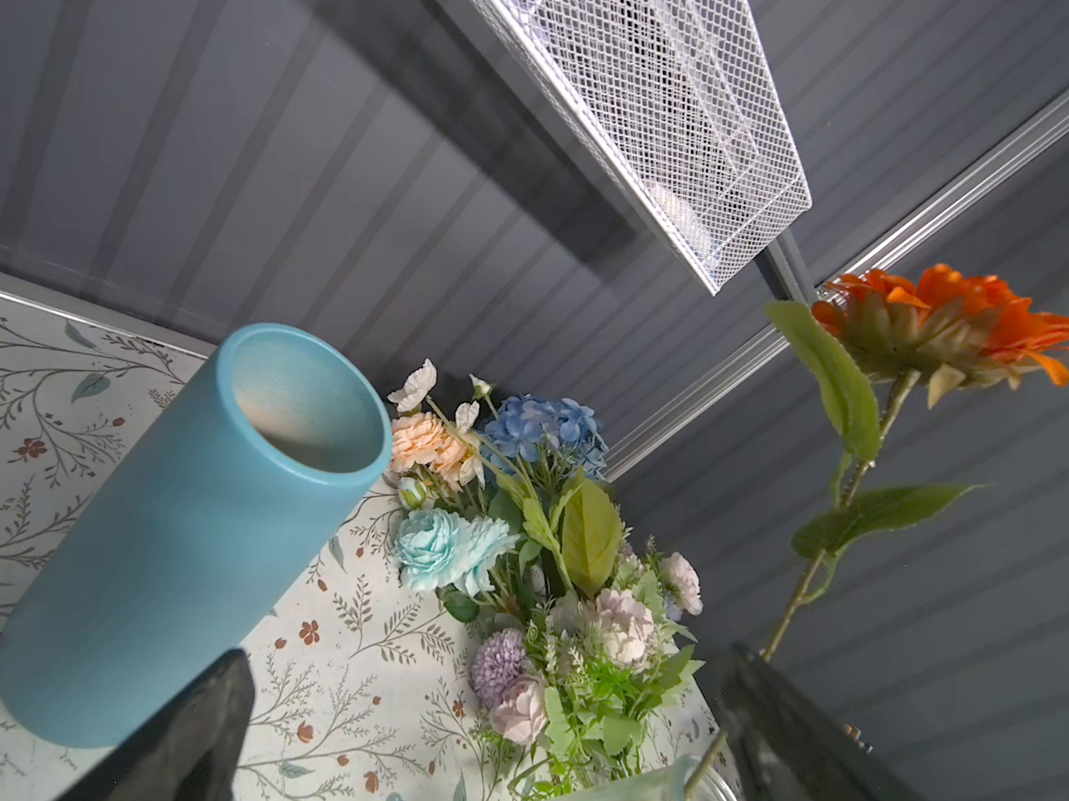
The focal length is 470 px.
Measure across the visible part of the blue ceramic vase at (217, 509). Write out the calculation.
Actual size ≈ 21.5 cm
Edges: (30, 731), (346, 358)
Size in the image = sqrt((346 - 30)^2 + (731 - 358)^2) = 489 px
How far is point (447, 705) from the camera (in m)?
0.391
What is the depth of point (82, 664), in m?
0.190
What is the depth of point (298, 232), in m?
0.428
